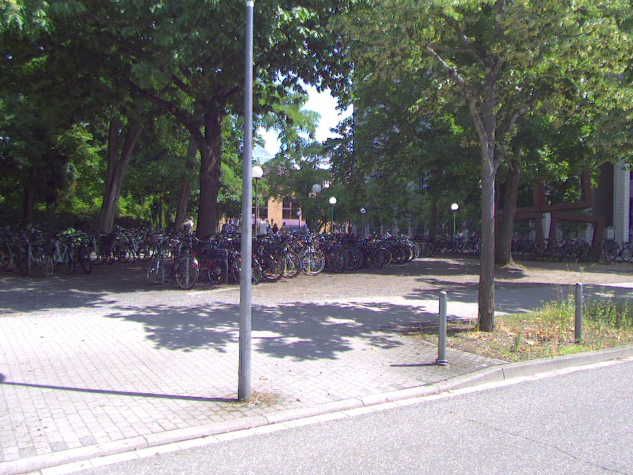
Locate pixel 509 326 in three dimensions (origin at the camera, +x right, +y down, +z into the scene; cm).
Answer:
(271, 121, 802)

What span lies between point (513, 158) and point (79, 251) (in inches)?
596

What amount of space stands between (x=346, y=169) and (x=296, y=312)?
99.7ft

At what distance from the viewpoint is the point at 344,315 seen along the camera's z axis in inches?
325

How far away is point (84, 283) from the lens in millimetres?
10341

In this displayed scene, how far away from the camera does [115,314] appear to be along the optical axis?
746 centimetres

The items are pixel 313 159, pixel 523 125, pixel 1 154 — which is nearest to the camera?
pixel 523 125

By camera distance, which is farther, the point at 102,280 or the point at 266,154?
the point at 266,154

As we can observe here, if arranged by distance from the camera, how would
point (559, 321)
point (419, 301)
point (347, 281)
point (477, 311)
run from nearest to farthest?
point (477, 311), point (559, 321), point (419, 301), point (347, 281)

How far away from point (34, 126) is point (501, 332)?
23.7m

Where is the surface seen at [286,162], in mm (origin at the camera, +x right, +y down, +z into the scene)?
(-4395, -10151, 75425)

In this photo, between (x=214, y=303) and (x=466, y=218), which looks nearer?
(x=214, y=303)

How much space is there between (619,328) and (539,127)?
1056cm

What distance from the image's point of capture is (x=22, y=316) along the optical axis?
23.0 feet

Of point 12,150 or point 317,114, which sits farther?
point 317,114

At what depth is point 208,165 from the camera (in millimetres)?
16144

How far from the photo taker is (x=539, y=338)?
746cm

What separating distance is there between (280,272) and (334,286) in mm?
2621

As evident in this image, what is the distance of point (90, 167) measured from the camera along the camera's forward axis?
3486 cm

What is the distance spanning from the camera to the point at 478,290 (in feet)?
25.9

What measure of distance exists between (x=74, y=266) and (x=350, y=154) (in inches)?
1050

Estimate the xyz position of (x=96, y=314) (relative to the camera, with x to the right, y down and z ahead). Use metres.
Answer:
(-3.13, 1.06, 7.41)

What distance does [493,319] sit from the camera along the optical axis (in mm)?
8384
